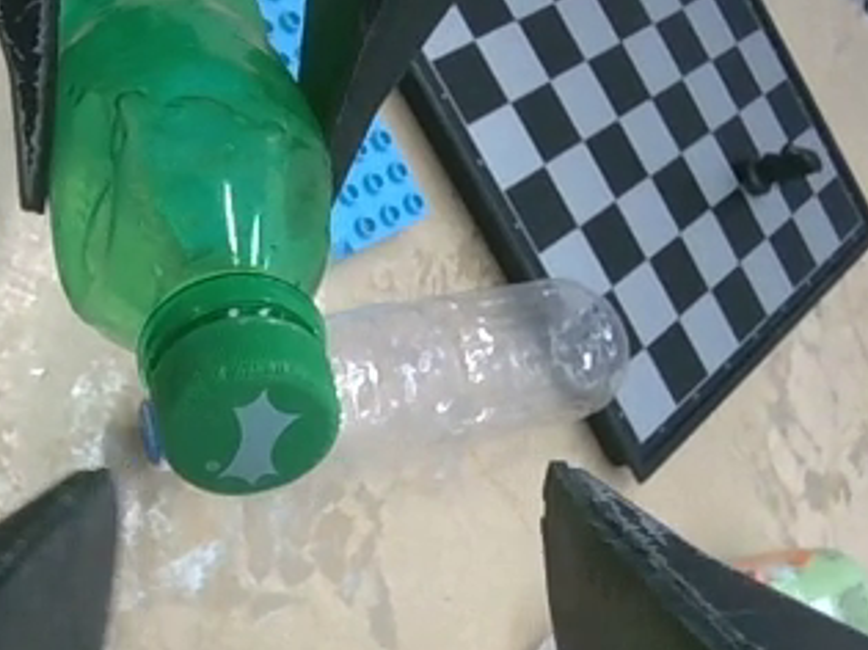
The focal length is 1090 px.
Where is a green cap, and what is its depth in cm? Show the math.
Location: (232, 353)
Edges: (219, 275), (259, 492)
Size in the image = √((259 - 219)² + (492 - 275)²) = 221 px
True size ≈ 3.6 cm
Distance from the camera = focal length · true size / size in the image = 1090 · 3.6 / 221 = 17.8 cm
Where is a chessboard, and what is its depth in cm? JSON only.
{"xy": [599, 86], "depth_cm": 58.0}
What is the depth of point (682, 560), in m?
0.107
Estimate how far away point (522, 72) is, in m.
0.550
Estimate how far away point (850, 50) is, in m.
0.788
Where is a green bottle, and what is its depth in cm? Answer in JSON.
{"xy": [188, 152], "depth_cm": 19.4}
